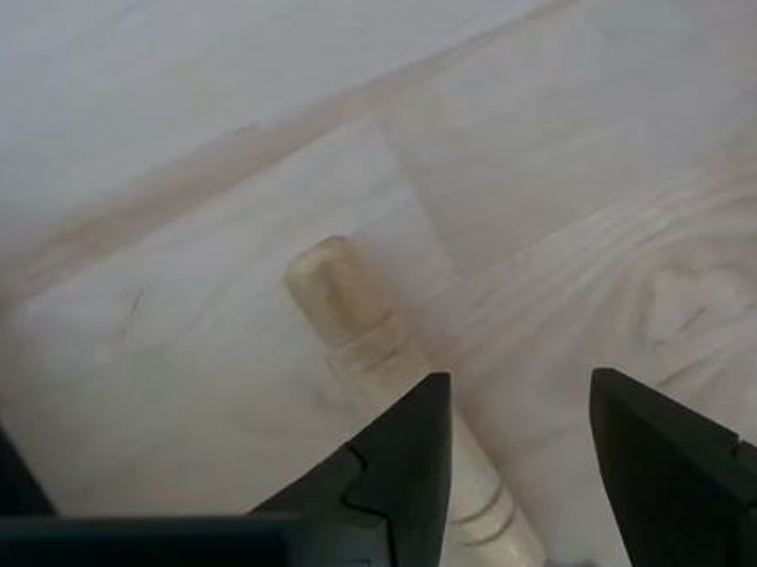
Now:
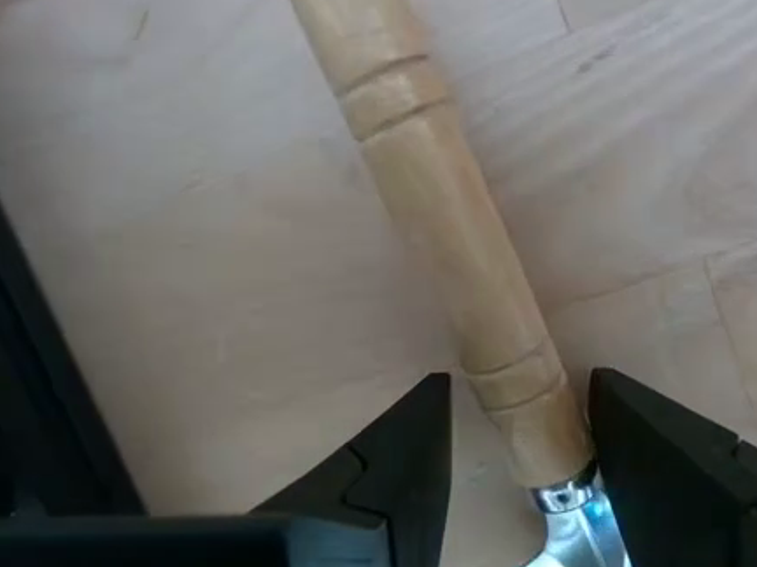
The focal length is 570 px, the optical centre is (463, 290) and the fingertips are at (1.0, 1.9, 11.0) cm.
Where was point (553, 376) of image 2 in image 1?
[510, 512]
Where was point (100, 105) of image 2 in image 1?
[100, 369]
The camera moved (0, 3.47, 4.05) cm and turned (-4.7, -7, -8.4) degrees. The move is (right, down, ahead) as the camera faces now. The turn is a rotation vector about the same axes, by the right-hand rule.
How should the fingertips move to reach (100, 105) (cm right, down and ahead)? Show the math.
Match in image 1: (100, 369)
Lens distortion: small
With the camera's turn undone = (100, 369) rotated by (4.7, 7, 8.4) degrees = (189, 273)
Disparity in y = 273 - 105 = 168 px
Pixels from centre = 273 - 290 = -17 px
Depth = (focal length * move down - pixels from centre * move ahead) / disparity = (570 * 3.47 - (-17) * 4.05) / 168 = (1977.9 - (-68.85)) / 168 = 2046.75 / 168 = 12.2 cm
Right of the camera = (x - centre x) * depth / focal length = (100 - 463) * 12.2 / 570 = -7.8 cm
Down from the camera = (y - centre y) * depth / focal length = (105 - 290) * 12.2 / 570 = -4.0 cm
From the fingertips = (right, down, depth) - fingertips = (-7.8, -4.0, 12.2) - (1.0, 1.9, 11.0) = (-8.8, -5.9, 1.2) cm
Between the fingers? no
